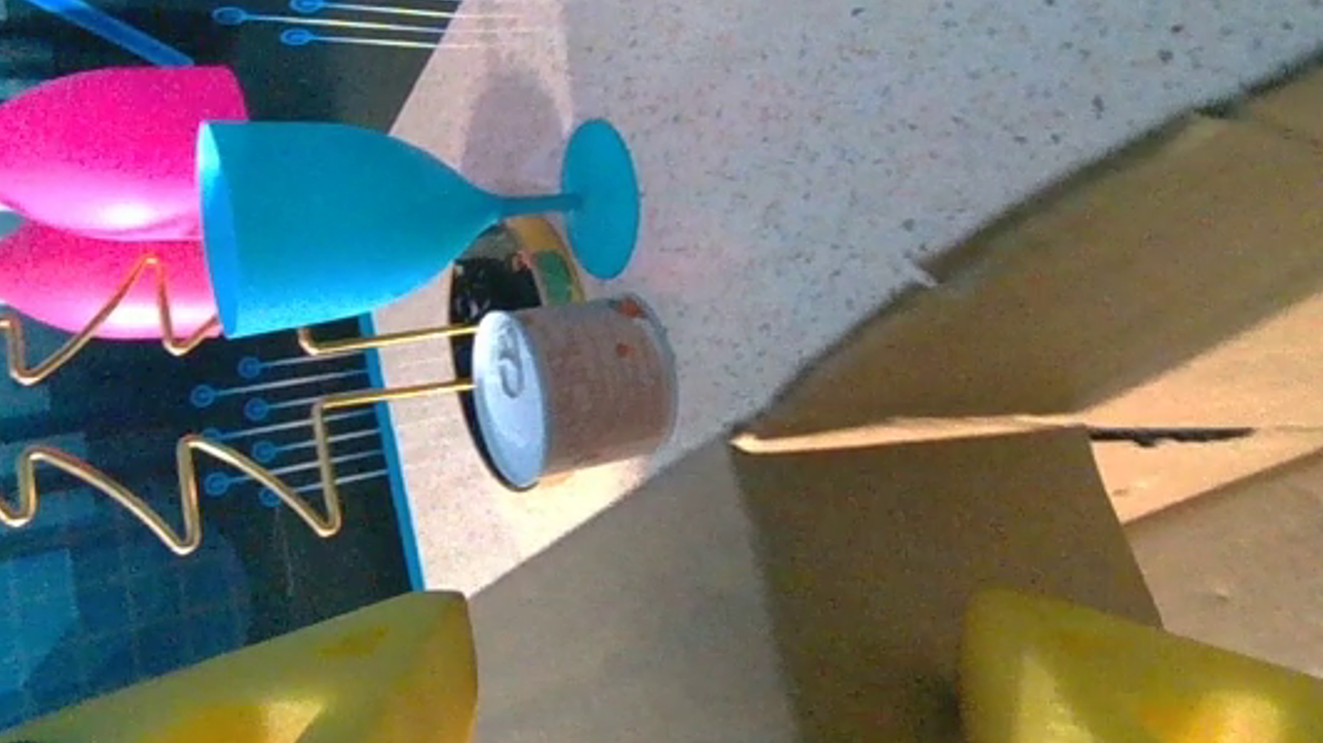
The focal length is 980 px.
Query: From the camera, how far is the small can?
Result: approximately 39.4 cm
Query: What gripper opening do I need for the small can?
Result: approximately 7.0 cm
